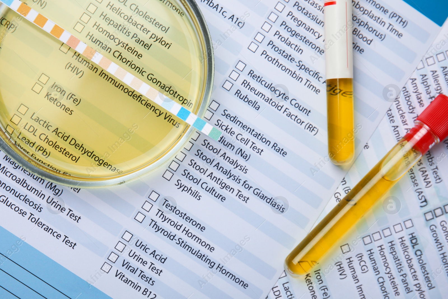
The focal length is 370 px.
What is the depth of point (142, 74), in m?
0.155
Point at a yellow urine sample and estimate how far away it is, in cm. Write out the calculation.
Position in the image: (352, 209)
Endpoints: (289, 272), (412, 144)
Size in the image = sqrt((412 - 289)^2 + (272 - 144)^2) = 178 px
Real size ≈ 7.8 cm
Distance = focal length * real size / size in the image = 370 * 7.8 / 178 = 16.2 cm
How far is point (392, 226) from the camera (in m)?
0.169
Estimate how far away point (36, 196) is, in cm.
16.5
